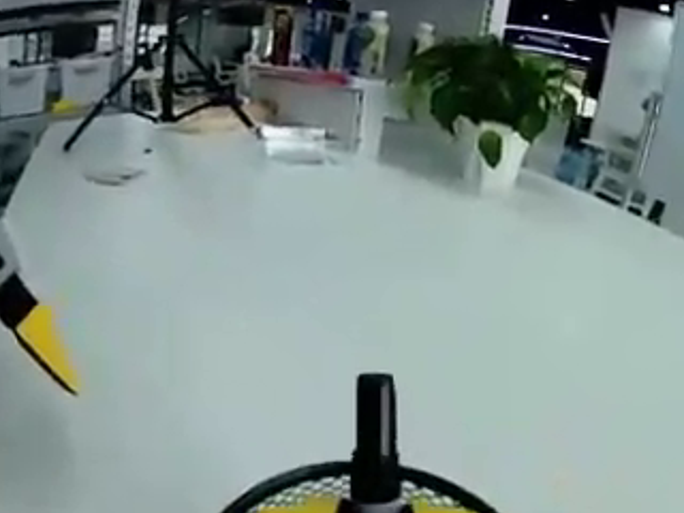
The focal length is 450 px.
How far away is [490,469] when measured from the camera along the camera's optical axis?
0.23 m

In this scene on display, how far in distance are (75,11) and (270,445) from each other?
8.191ft

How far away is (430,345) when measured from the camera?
0.34m

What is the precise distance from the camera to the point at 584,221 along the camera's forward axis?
29.22 inches

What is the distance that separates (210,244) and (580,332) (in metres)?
0.39

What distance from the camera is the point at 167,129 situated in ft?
3.52

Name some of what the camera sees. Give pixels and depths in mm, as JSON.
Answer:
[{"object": "potted plant", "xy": [488, 92], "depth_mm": 747}, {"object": "black whiteboard marker", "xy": [375, 424], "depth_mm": 111}]

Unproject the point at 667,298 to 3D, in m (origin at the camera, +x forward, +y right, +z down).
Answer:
(0.479, 0.427, 0.049)

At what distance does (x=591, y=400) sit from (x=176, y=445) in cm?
29.0

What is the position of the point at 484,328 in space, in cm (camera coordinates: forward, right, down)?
(37.4, 12.3, 6.2)

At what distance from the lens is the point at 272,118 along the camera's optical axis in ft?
4.18

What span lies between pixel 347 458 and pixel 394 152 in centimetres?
88.5

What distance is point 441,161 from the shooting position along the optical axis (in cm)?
101.0

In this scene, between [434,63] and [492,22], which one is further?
[492,22]

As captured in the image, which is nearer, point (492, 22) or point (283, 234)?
point (283, 234)

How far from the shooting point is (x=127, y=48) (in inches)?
69.39

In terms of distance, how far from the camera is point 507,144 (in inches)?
31.16

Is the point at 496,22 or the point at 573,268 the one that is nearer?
the point at 573,268
